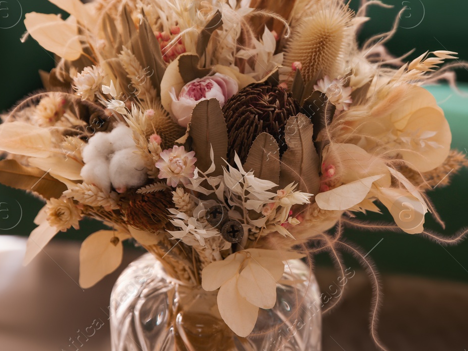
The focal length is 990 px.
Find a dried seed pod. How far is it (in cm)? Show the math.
Location: (257, 115)
Opposite edges: (229, 141), (286, 90)
Size in pixels = √((286 - 229)² + (141 - 90)²) = 76 px
Real size ≈ 6.0 cm
Depth = focal length · real size / size in pixels = 990 · 6.0 / 76 = 78.2 cm
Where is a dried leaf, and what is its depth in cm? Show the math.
Location: (300, 155)
Opposite edges: (297, 114), (305, 191)
Size in pixels = √((305 - 297)² + (191 - 114)²) = 77 px
Real size ≈ 6.1 cm
Depth = focal length · real size / size in pixels = 990 · 6.1 / 77 = 78.4 cm
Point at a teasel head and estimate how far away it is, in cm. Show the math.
Location: (321, 41)
Opposite edges: (302, 76), (341, 3)
Size in pixels = √((341 - 302)² + (76 - 3)²) = 83 px
Real size ≈ 6.8 cm
Depth = focal length · real size / size in pixels = 990 · 6.8 / 83 = 81.1 cm
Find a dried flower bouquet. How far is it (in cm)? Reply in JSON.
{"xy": [223, 119], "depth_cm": 77.3}
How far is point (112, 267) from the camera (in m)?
0.914
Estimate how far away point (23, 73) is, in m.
1.715
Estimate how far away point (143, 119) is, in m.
0.775
